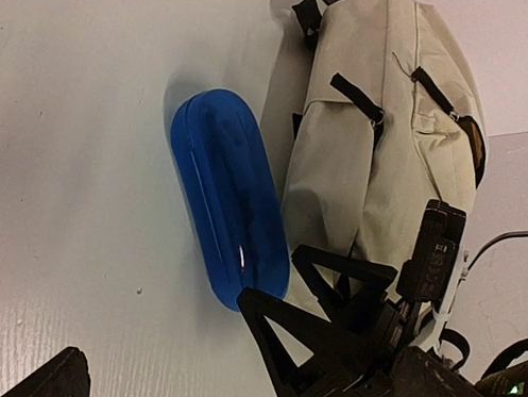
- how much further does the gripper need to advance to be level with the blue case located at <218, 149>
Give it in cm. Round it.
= 16
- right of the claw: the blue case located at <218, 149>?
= no
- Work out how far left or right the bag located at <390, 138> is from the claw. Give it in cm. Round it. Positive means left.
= -11
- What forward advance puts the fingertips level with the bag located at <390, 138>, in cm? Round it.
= 19
